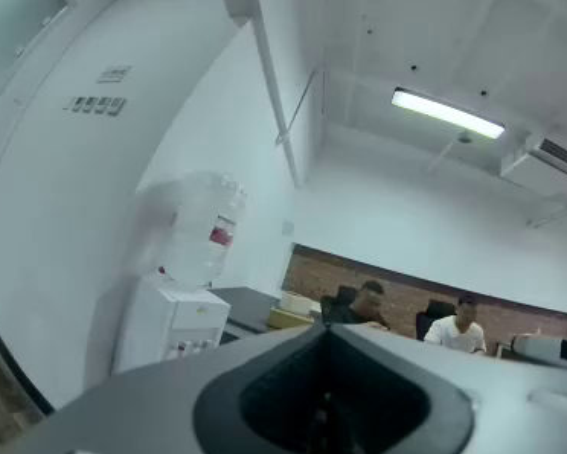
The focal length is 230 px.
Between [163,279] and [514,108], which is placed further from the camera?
[514,108]

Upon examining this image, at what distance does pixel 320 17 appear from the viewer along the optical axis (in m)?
1.599

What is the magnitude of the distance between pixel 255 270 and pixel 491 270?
3.302 metres

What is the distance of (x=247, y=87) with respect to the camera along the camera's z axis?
1197mm

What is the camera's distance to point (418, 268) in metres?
2.736

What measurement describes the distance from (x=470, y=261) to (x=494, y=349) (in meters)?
1.453

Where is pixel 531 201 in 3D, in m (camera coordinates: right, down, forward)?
(3.990, -0.378, 2.430)

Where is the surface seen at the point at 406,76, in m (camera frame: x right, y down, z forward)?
(1.314, -1.698, 2.031)

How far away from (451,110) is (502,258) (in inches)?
99.11

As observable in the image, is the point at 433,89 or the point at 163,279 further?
the point at 433,89

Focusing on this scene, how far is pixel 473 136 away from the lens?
2199 mm

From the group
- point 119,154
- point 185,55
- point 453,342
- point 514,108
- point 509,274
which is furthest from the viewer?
point 509,274

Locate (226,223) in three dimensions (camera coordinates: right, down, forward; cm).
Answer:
(-22.0, -1.4, 88.9)

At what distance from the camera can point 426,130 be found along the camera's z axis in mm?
2515

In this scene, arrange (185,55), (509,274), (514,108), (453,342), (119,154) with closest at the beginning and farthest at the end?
(119,154) < (185,55) < (453,342) < (514,108) < (509,274)

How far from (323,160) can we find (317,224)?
38.98 inches

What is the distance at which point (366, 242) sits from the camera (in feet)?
9.633

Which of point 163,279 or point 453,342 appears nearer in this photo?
point 163,279

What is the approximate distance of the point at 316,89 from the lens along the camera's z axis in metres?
2.239

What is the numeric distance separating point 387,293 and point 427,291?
1.928 ft

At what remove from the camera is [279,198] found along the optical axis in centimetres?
249.6

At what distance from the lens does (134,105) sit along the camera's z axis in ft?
2.921

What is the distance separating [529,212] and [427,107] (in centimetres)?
300.6
